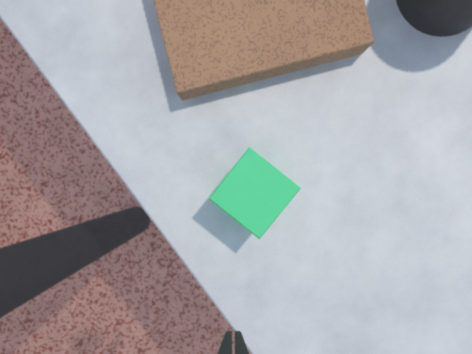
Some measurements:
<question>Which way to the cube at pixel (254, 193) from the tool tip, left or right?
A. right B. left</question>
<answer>A</answer>
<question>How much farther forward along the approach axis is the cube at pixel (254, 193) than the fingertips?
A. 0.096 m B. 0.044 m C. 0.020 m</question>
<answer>A</answer>
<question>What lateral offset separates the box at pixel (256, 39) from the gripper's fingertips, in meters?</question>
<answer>right 0.017 m</answer>
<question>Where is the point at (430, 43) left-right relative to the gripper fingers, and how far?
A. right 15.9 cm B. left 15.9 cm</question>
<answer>A</answer>
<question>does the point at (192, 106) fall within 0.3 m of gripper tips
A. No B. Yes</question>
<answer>B</answer>
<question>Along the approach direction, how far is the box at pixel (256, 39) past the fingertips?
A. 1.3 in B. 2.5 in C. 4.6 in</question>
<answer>C</answer>
